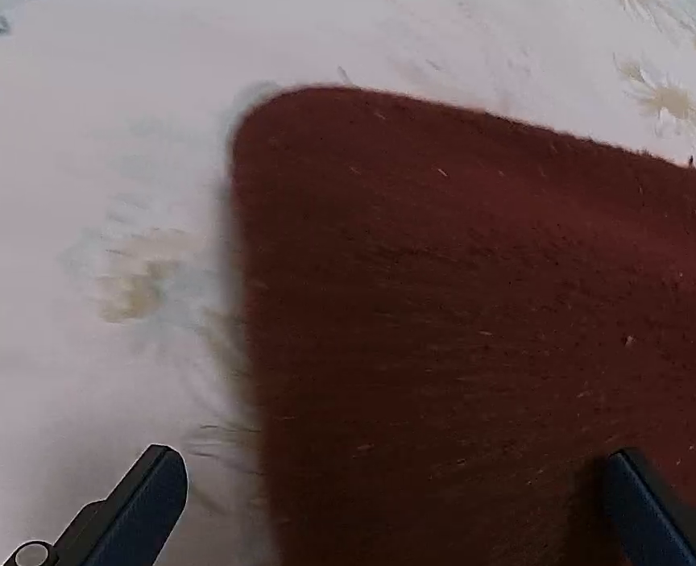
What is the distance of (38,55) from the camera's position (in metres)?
0.212

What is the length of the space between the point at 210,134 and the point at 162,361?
10.1 centimetres

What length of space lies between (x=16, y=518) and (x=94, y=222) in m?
0.122

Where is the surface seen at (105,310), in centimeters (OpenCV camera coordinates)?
(-9.4, 1.0, 17.6)

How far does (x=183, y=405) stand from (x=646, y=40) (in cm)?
40.2

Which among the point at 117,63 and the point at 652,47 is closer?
the point at 117,63

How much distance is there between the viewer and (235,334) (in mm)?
180

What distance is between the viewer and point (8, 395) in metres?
0.157

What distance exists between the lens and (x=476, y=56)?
257mm

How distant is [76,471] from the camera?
0.503 ft

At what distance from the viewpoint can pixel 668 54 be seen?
1.014ft

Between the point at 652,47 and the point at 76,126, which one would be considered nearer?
the point at 76,126

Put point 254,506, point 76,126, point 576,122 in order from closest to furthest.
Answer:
point 254,506 < point 76,126 < point 576,122

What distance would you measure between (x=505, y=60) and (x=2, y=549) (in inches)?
13.61

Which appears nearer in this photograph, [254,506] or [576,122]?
[254,506]

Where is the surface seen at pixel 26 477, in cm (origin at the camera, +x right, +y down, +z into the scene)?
(-12.3, 7.0, 14.8)

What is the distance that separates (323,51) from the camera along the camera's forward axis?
238 millimetres

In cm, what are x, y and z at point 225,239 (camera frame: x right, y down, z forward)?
(-4.9, -1.7, 19.3)

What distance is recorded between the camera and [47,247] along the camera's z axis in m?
0.180

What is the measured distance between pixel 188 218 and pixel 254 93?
0.071 m

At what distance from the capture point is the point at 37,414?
0.157 meters

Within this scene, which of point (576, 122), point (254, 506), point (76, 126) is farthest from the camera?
point (576, 122)

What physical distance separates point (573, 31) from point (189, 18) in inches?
9.80
